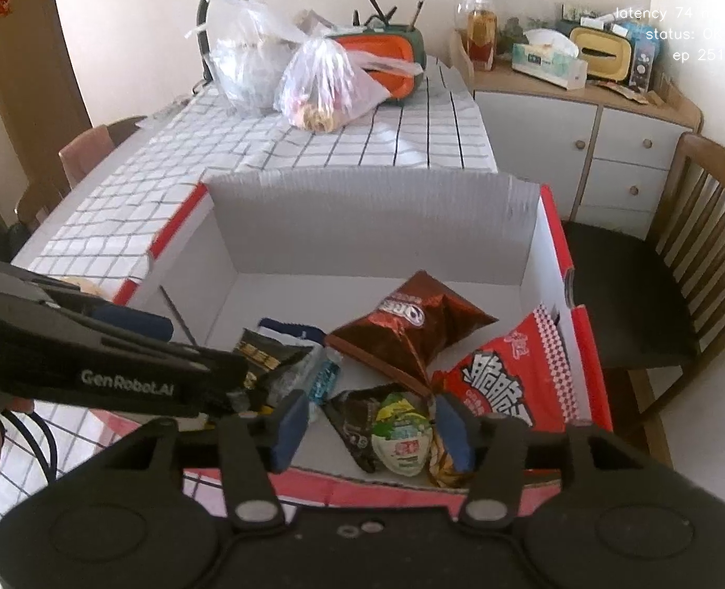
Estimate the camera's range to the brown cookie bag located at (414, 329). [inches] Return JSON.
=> {"value_in": 9.7}
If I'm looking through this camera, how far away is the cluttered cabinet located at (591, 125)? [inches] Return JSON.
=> {"value_in": 27.1}
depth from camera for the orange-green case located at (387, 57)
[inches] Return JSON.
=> {"value_in": 22.7}
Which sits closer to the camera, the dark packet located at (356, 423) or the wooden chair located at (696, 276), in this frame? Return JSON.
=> {"value": "dark packet"}
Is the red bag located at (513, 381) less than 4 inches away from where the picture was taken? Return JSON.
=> {"value": false}
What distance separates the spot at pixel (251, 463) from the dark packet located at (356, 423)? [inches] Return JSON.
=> {"value_in": 6.6}
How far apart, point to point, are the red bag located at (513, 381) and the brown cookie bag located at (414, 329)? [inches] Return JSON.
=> {"value_in": 3.0}
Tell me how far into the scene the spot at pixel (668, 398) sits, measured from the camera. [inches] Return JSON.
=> {"value_in": 27.5}
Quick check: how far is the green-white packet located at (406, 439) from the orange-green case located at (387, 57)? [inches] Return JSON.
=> {"value_in": 23.9}
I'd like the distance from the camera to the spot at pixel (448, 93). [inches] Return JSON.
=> {"value_in": 27.2}
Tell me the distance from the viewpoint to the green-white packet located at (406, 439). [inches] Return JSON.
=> {"value_in": 8.5}
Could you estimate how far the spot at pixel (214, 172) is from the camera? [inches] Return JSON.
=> {"value_in": 20.9}
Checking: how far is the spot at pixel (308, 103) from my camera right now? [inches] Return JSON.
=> {"value_in": 22.8}
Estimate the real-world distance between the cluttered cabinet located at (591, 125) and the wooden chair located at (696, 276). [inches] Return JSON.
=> {"value_in": 16.7}
